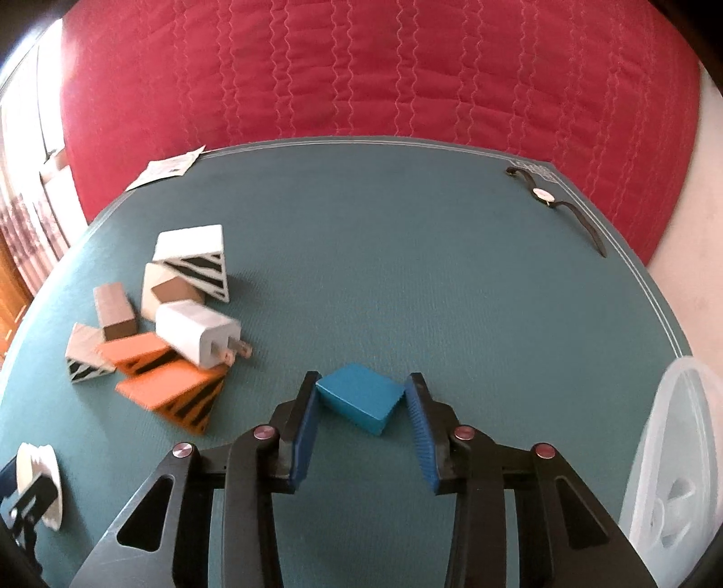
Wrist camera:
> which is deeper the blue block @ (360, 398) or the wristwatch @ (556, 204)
the wristwatch
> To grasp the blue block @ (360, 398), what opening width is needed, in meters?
roughly 0.032 m
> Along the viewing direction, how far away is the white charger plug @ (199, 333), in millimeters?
roughly 114 mm
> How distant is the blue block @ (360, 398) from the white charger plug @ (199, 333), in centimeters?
roughly 7.9 cm
